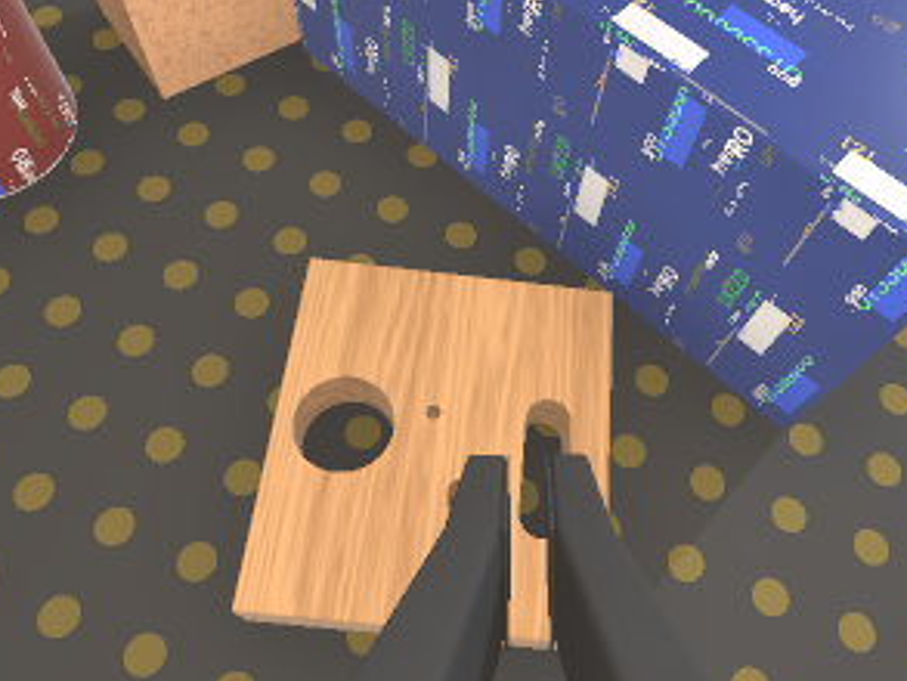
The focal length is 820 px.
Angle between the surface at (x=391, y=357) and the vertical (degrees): 90 degrees
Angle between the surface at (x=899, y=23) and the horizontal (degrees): 0 degrees
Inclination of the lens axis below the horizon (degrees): 65 degrees
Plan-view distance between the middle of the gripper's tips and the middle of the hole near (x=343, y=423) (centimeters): 6.1 cm
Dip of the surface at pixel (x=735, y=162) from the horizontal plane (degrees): 90 degrees
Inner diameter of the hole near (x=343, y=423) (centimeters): 2.9 cm
